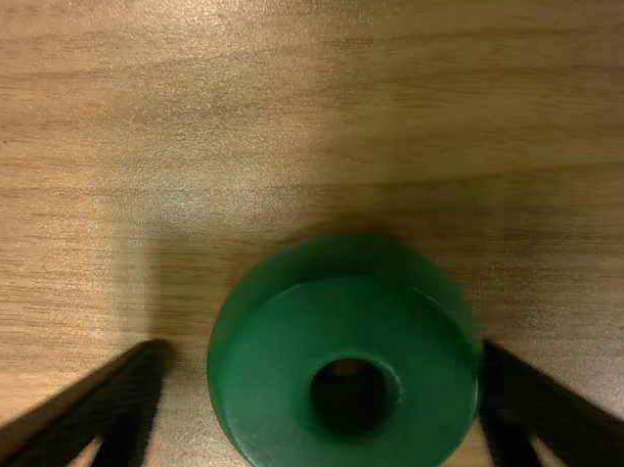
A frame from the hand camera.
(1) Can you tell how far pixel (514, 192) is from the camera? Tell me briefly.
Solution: The range from the camera to pixel (514, 192) is 8.5cm.
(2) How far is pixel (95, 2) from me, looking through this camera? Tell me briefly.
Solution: In this image, the depth of pixel (95, 2) is roughly 7.4cm.
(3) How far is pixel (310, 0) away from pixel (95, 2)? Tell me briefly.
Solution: distance from pixel (310, 0) to pixel (95, 2) is roughly 4.0cm
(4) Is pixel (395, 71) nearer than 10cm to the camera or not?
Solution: Yes.
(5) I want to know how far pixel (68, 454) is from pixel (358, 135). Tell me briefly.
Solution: From pixel (68, 454) to pixel (358, 135) it is 7.4cm.
